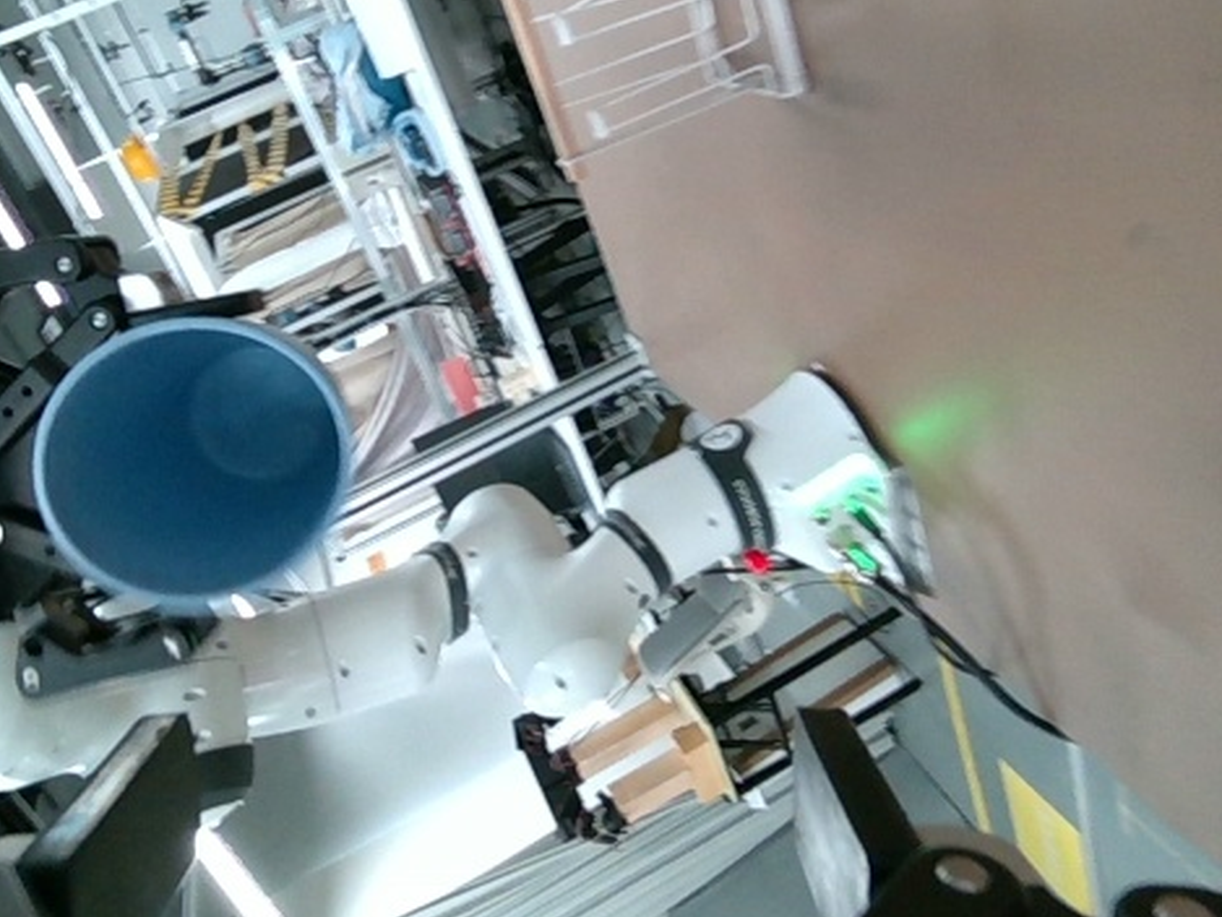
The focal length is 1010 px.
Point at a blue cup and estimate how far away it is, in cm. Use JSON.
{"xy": [194, 446], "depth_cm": 29.7}
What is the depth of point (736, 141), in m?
0.963
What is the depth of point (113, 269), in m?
0.329
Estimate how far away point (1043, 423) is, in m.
0.690
